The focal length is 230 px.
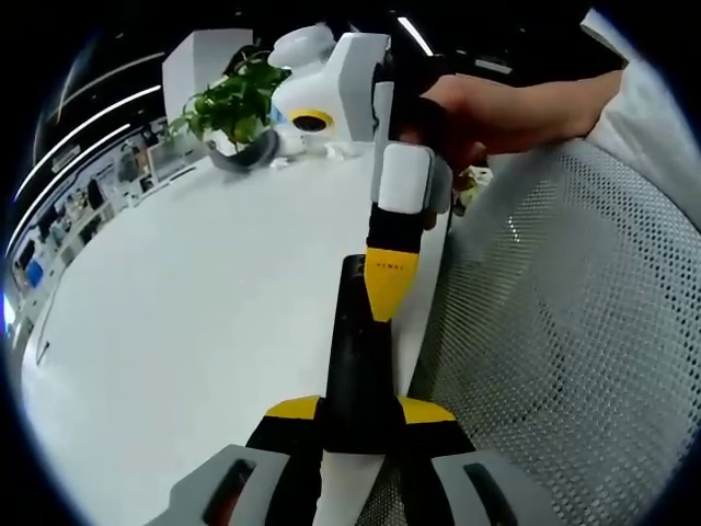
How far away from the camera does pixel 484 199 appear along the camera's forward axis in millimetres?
194

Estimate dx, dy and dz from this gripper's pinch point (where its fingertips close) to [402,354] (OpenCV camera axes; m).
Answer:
(0.028, -0.002, 0.021)

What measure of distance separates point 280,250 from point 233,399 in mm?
153

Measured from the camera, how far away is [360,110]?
10.7 centimetres

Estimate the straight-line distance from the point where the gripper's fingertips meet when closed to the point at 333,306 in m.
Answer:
0.064

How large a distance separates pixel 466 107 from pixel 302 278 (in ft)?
0.586

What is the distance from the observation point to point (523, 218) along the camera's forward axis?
5.51 inches

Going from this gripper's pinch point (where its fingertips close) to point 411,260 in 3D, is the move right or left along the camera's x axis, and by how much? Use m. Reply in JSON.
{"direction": "right", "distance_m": 0.024}

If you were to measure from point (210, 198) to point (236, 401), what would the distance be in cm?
40.2

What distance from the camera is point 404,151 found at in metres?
0.080

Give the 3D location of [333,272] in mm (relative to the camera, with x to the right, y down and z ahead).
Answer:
(-26, -8, 203)

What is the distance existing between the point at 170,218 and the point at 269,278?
34.2cm

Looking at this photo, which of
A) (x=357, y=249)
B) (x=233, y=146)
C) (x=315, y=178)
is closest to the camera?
(x=357, y=249)

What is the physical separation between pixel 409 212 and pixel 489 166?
1092 mm

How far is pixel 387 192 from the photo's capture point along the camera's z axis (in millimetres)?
89

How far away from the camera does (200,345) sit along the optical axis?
147mm

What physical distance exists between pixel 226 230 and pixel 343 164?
27.5 cm

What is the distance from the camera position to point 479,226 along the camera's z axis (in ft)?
0.630

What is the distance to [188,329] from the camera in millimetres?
157

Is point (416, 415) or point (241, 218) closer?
point (416, 415)

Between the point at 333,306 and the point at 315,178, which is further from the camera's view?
the point at 315,178

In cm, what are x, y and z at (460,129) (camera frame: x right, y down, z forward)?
(5.4, -8.4, 10.0)

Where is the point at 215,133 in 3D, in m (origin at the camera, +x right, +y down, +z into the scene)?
(-0.395, -0.395, 0.429)

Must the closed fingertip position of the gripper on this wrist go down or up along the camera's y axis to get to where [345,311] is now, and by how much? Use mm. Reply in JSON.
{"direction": "up", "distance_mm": 32}

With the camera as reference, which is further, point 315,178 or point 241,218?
point 315,178

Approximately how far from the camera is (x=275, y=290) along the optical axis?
18.8 centimetres

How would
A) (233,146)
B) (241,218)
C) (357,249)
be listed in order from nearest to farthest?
(357,249) → (241,218) → (233,146)
